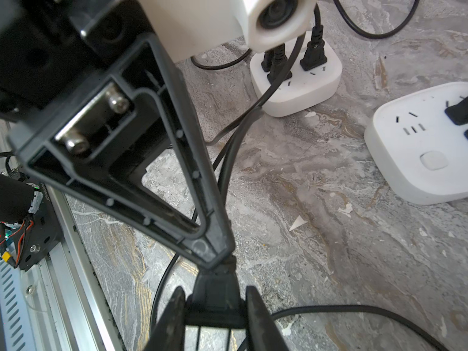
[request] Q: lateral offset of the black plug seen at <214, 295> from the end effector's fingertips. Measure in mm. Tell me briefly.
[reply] My estimate is 2 mm left.
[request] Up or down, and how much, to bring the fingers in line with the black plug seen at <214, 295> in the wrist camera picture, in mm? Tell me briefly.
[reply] Moving 7 mm up aligns it.
